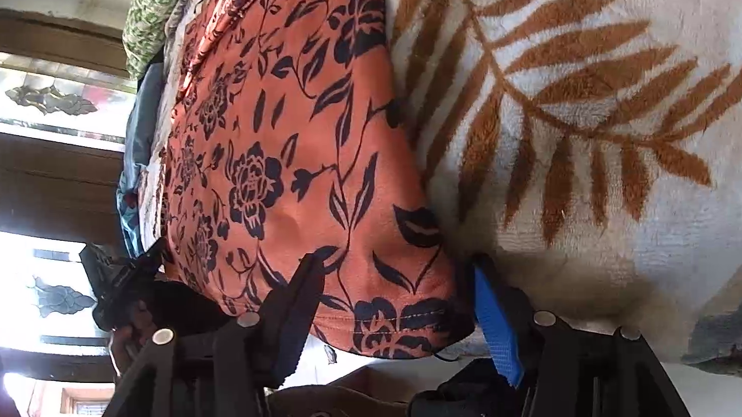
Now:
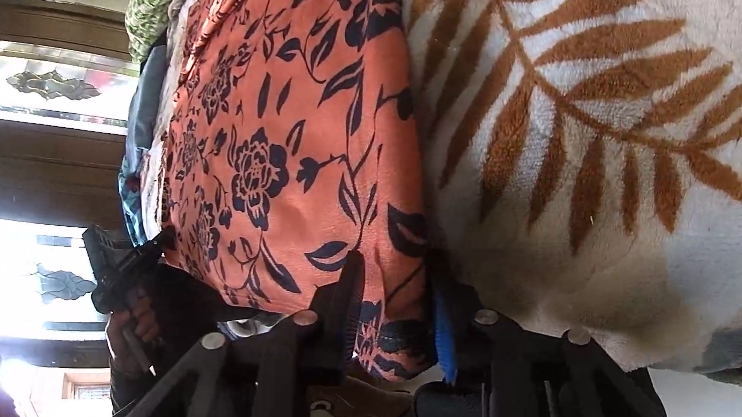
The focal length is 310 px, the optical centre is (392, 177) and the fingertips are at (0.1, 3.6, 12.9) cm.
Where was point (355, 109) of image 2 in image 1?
[345, 122]
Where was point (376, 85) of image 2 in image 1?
[364, 99]
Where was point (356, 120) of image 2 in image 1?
[345, 132]
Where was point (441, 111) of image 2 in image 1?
[422, 121]
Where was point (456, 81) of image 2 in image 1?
[435, 93]
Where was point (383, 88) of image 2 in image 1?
[372, 101]
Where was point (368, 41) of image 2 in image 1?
[356, 58]
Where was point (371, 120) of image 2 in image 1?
[359, 131]
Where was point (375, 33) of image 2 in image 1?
[362, 51]
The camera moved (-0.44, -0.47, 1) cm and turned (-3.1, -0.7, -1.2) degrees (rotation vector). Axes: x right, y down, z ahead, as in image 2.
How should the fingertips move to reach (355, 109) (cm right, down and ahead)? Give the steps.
In image 1: (345, 122)
Lens distortion: small
Without the rotation = (345, 122) rotated by (3.1, 0.7, 1.2) degrees = (350, 104)
Shift in x = 350 − 355 = -5 px, too small to triangulate
Estimated depth ≈ 13.2 cm
Right of the camera = (x − centre x) × depth / focal length = (355 − 392) × 13.2 / 310 = -1.6 cm
Down from the camera = (y − centre y) × depth / focal length = (109 − 177) × 13.2 / 310 = -2.9 cm
Offset = (right, down, depth) − fingertips = (-1.6, -2.9, 13.2) − (0.1, 3.6, 12.9) = (-1.7, -6.5, 0.3) cm
Between the fingers? no
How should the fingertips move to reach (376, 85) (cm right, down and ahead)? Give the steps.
In image 1: (364, 99)
Lens distortion: small
Without the rotation = (364, 99) rotated by (3.1, 0.7, 1.2) degrees = (369, 80)
Shift in x = 369 − 376 = -7 px, too small to triangulate
Estimated depth ≈ 11.3 cm
Right of the camera = (x − centre x) × depth / focal length = (376 − 392) × 11.3 / 310 = -0.6 cm
Down from the camera = (y − centre y) × depth / focal length = (85 − 177) × 11.3 / 310 = -3.4 cm
Offset = (right, down, depth) − fingertips = (-0.6, -3.4, 11.3) − (0.1, 3.6, 12.9) = (-0.7, -7.0, -1.6) cm
Between the fingers? no
